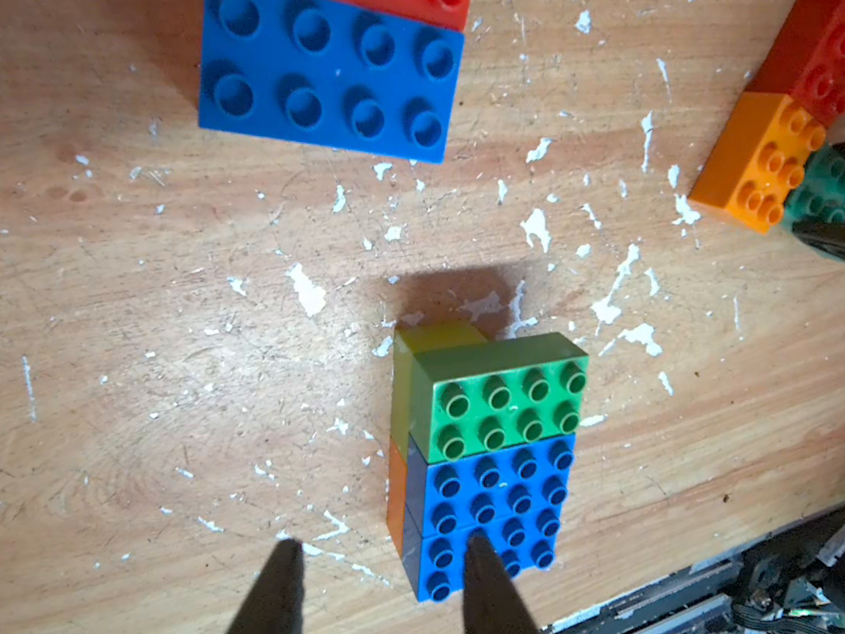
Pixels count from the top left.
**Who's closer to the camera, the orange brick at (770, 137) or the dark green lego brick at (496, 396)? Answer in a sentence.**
Between the orange brick at (770, 137) and the dark green lego brick at (496, 396), the one more in the foreground is the dark green lego brick.

